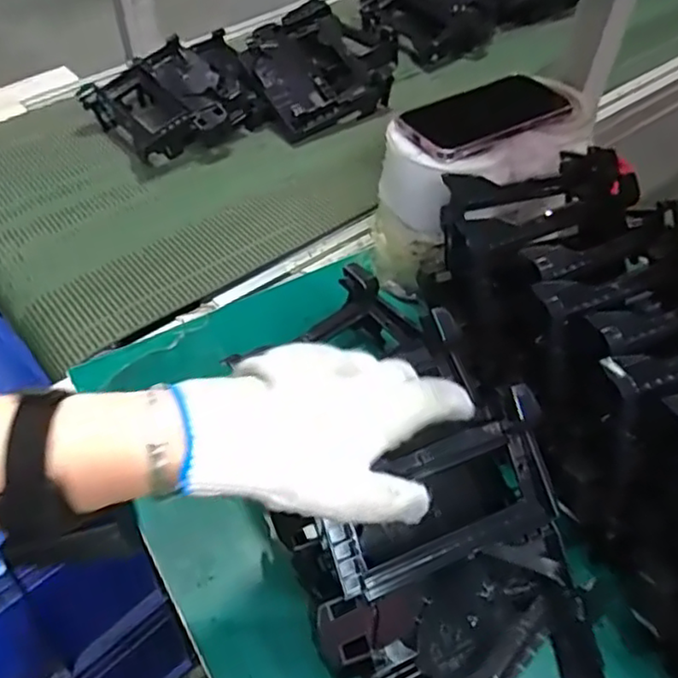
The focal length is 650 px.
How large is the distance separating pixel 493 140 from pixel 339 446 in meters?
0.38

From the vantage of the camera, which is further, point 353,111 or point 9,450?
point 353,111

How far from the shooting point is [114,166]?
0.86 metres

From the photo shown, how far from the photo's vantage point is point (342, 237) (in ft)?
2.54

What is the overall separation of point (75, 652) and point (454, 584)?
69.1 cm

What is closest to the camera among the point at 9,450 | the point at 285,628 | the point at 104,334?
the point at 9,450

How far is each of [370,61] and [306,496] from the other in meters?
0.82

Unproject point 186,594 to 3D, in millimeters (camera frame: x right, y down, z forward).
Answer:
(-112, 188, 476)

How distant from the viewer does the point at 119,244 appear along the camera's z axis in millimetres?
757

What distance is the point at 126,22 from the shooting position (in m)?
1.03

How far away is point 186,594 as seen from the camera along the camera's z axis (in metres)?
0.48

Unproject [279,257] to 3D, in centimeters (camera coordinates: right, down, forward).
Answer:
(-6.8, -9.4, 74.3)

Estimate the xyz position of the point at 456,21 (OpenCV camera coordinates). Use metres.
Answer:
(0.187, -0.504, 1.029)

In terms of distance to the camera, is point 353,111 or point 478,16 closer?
point 353,111

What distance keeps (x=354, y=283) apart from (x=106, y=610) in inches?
25.37

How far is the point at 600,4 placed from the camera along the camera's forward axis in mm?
621

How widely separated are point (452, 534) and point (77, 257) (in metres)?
0.54

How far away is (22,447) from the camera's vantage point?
0.31 metres

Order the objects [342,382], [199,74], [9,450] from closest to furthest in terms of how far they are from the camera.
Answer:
[9,450] → [342,382] → [199,74]

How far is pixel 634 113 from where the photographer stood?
1.02 meters

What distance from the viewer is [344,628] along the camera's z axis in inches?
15.70

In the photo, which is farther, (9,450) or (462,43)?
(462,43)

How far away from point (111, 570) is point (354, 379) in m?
0.74
